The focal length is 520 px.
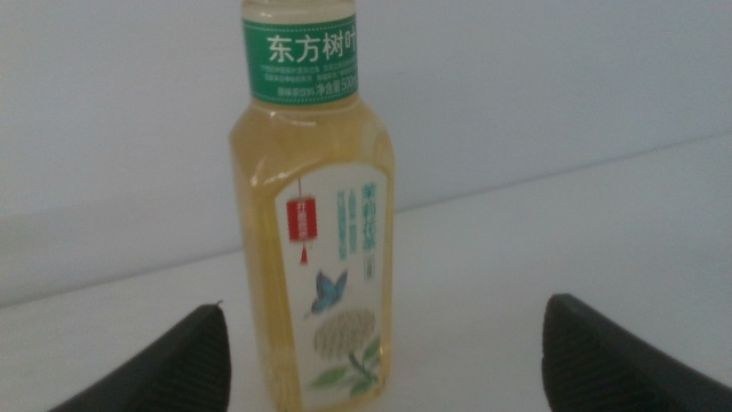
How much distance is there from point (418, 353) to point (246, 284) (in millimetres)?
121

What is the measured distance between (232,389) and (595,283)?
237 millimetres

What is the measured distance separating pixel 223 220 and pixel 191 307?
0.072 meters

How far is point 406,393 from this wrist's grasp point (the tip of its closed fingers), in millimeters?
169

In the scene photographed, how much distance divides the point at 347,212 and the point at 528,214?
263 millimetres

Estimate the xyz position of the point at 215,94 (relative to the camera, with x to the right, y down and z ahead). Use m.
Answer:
(-0.093, -0.070, 0.321)

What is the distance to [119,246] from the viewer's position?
1.136 feet

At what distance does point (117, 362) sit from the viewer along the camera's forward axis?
28.3 cm

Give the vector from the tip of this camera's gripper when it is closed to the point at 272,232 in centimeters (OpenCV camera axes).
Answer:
(-4.0, -2.1, 7.9)

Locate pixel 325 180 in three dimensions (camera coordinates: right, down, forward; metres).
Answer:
(-0.015, -0.010, 0.189)

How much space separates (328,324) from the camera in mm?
224

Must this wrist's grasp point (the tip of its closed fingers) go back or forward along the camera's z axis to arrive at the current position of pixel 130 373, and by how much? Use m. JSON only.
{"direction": "back", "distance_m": 0.033}

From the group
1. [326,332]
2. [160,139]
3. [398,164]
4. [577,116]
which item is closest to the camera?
[326,332]

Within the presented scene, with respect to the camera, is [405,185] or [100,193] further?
[405,185]

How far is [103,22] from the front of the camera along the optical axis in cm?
27.9

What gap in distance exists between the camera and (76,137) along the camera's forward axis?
0.302 meters

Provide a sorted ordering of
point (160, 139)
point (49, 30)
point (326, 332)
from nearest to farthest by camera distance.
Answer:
1. point (326, 332)
2. point (49, 30)
3. point (160, 139)

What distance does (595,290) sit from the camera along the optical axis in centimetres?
33.9

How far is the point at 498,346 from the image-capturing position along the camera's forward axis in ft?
0.984

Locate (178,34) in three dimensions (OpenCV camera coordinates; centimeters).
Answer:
(-10.6, -9.8, 29.6)

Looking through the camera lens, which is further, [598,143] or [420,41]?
[598,143]

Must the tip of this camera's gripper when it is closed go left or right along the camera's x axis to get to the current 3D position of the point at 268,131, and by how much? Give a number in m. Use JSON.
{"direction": "left", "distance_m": 0.040}

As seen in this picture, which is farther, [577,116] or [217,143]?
[577,116]

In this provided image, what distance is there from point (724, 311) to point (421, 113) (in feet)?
0.761

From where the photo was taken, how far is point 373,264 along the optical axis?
21.7 cm

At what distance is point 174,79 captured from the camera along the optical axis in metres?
0.307

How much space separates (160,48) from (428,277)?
0.716 feet
